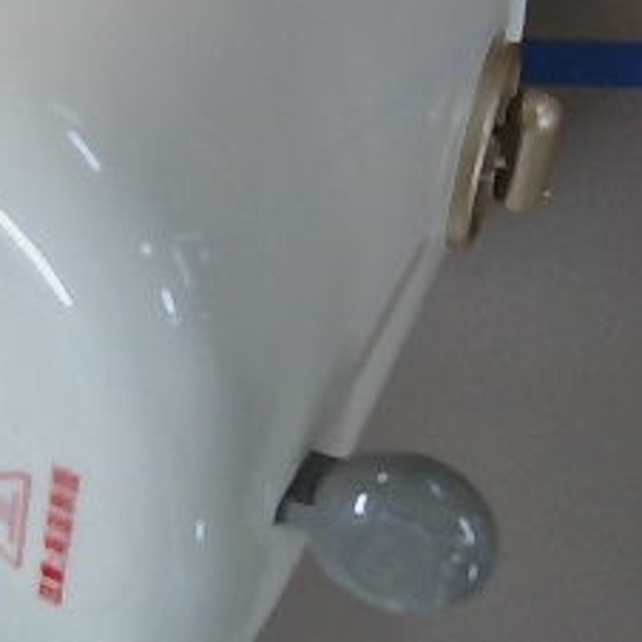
Q: From the camera, how far is the round lever knob near [401, 529]? No need to be exact.
A: about 161 mm
Q: Find the true width of the round lever knob near [401, 529]. No need to be exact.
A: about 23 mm
